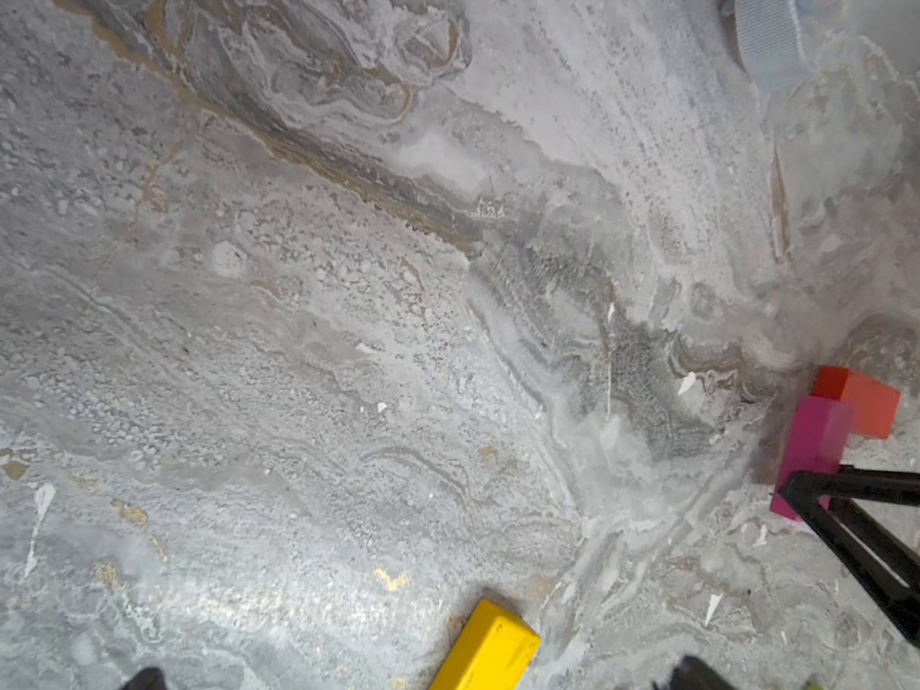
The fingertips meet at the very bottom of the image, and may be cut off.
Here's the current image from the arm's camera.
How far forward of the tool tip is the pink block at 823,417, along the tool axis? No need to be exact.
The pink block at 823,417 is 166 mm ahead.

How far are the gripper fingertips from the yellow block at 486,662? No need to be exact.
About 135 mm from the yellow block at 486,662.

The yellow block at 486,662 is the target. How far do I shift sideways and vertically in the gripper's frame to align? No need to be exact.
You'd move 28 mm to the right and 104 mm down.

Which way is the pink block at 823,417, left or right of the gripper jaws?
Confirmed: right.

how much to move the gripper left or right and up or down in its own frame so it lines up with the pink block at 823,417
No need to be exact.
The alignment correction needed for the pink block at 823,417 in gripper coordinates is 206 mm to the right and 41 mm down.

